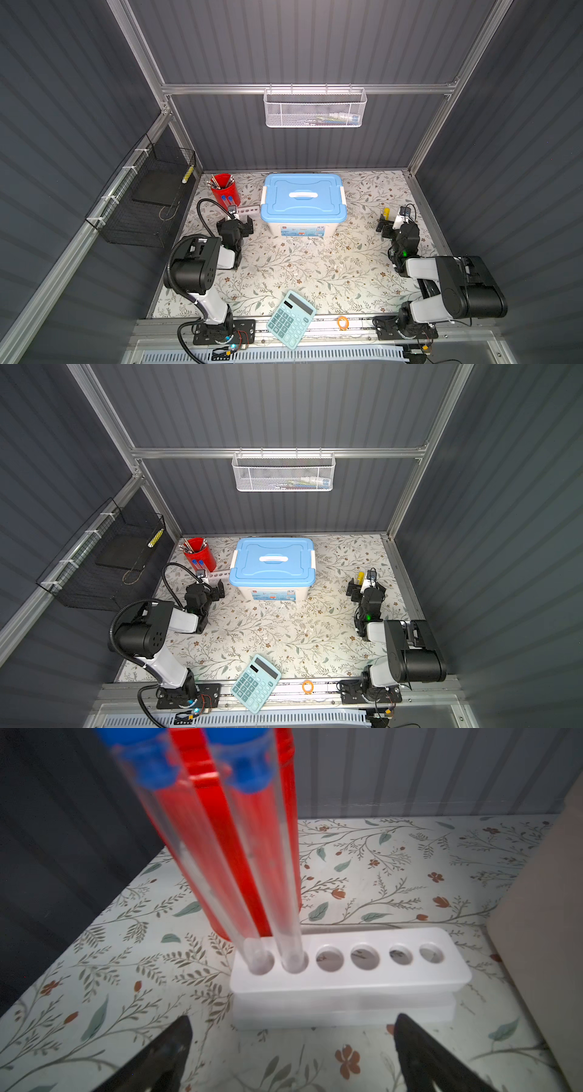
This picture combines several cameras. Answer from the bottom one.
Along the tool's pointing axis, how far past the tip is the white rack seen at (347, 979)?
approximately 27 mm

Operator check: the white rack seen at (347, 979) left or right of TCP?
right

